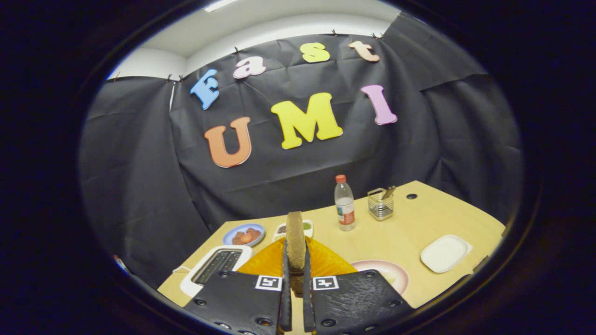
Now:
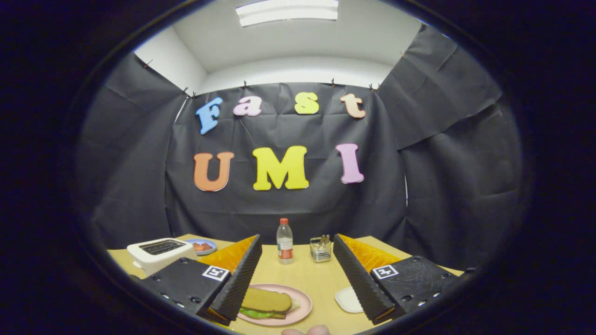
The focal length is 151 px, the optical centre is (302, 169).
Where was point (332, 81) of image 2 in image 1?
[333, 31]
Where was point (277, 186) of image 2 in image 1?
[309, 139]
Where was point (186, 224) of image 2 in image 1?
[220, 211]
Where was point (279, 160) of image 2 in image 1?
[304, 111]
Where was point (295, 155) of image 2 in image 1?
[320, 103]
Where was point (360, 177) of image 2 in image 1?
[394, 118]
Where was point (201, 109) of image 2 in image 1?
[195, 86]
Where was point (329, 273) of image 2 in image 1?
[401, 231]
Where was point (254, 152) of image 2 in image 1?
[273, 109]
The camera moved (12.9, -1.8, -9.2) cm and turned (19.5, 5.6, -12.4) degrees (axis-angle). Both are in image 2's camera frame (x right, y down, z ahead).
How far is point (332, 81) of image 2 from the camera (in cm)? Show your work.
Same point in image 1: (333, 31)
Lens distortion: too large to triangulate
Depth ≈ 113.1 cm
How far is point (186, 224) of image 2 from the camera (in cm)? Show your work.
Same point in image 1: (220, 211)
Lens distortion: too large to triangulate
Depth ≈ 74.3 cm
